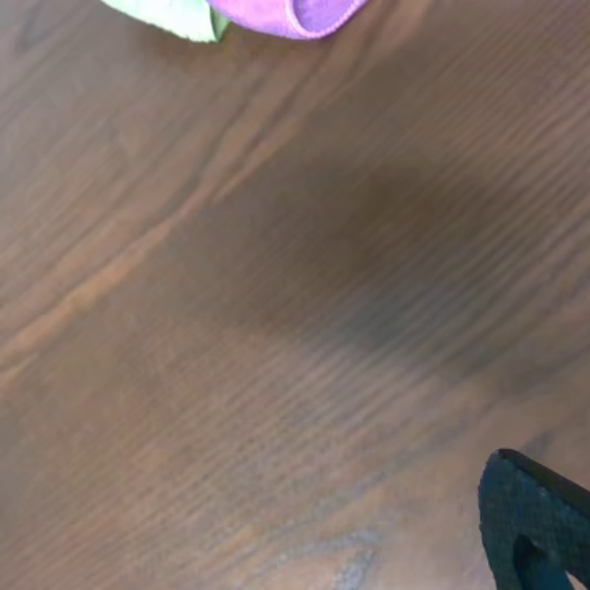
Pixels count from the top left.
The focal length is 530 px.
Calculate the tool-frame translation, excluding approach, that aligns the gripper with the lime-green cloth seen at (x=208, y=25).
8 millimetres left / 85 millimetres up.
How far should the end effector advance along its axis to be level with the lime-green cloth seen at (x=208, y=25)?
280 millimetres forward.
